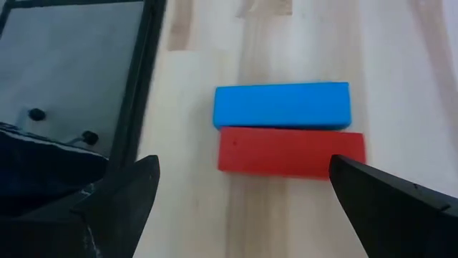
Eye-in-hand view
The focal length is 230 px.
Follow the gripper's pointing line: does it get within 0.01 metres of the blue block seen at (x=283, y=106)? True or false? false
Could you estimate how far the red block seen at (x=290, y=152) is from the fingertips of the gripper? I need it in metres. No need to be exact. Just the number. 0.03
What is the projected distance from the fingertips to the blue block seen at (x=283, y=106) along the approach direction? I need it in metres. No need to be exact. Just the number. 0.03
